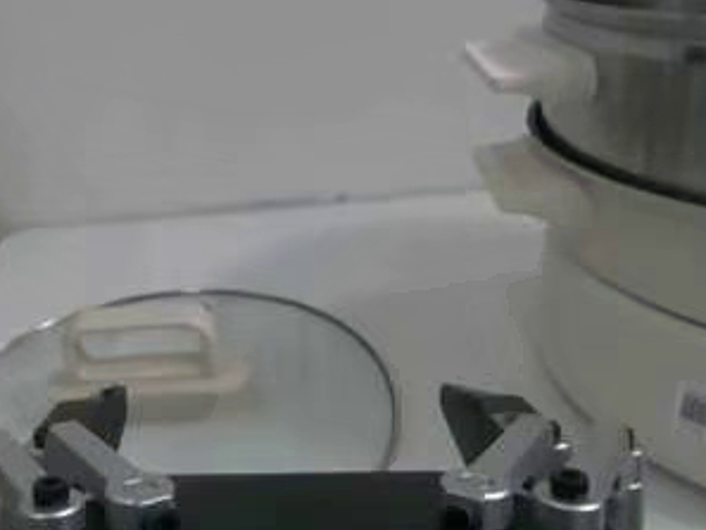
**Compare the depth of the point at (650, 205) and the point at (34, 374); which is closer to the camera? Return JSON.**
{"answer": "point at (650, 205)"}

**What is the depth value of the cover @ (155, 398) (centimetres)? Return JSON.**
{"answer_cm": 46.9}

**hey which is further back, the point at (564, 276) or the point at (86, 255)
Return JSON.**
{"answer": "point at (86, 255)"}

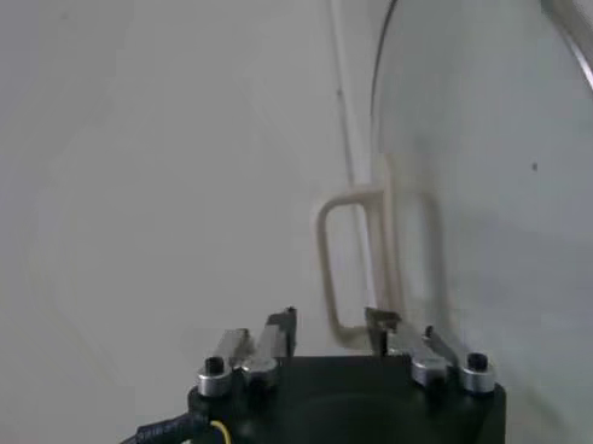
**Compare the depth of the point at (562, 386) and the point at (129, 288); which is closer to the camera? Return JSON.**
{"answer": "point at (562, 386)"}

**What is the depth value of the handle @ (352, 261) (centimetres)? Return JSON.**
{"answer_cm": 52.3}

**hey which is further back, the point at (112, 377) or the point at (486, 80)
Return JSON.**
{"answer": "point at (112, 377)"}

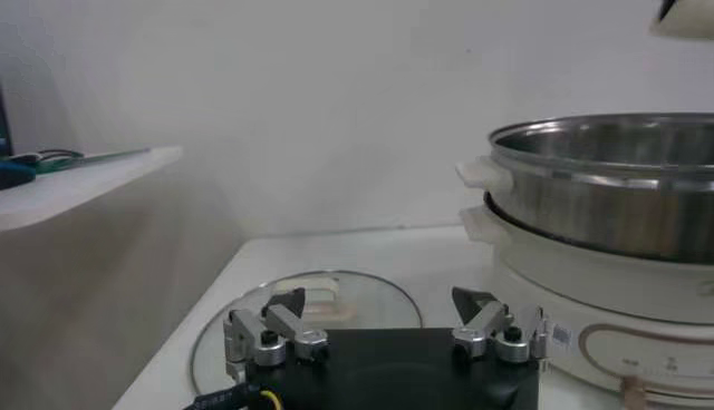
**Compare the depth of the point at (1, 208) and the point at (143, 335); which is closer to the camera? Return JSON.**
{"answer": "point at (1, 208)"}

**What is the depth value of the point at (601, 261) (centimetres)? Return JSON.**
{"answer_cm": 29.5}

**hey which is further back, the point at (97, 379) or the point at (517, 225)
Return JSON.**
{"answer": "point at (97, 379)"}

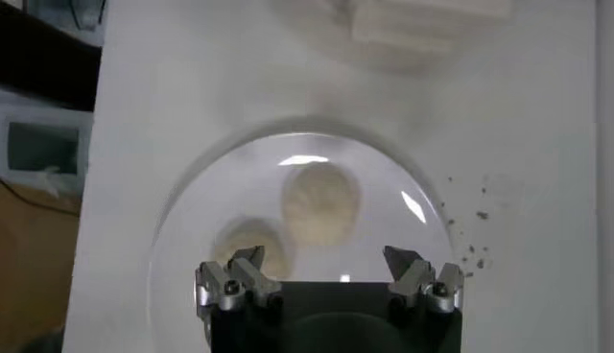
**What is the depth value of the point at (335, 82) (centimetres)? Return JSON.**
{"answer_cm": 36.0}

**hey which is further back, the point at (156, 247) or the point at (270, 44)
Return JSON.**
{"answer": "point at (270, 44)"}

